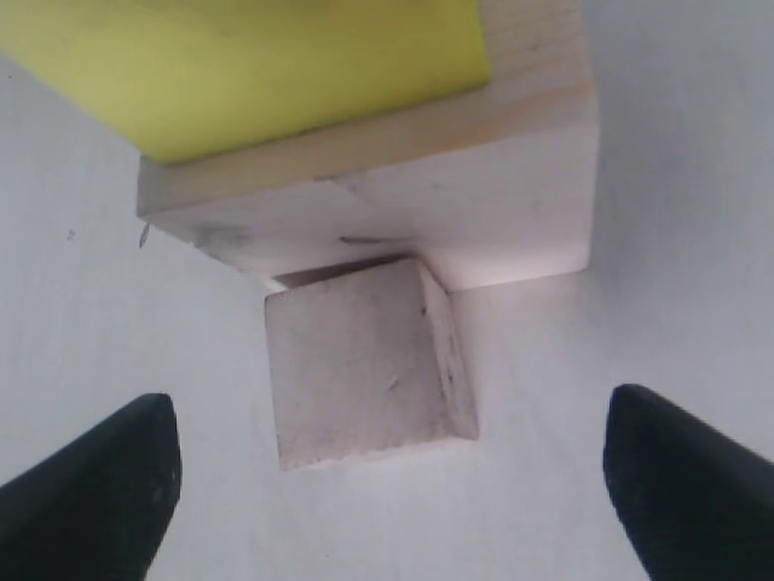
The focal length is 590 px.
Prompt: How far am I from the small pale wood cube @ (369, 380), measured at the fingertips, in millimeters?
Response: 14

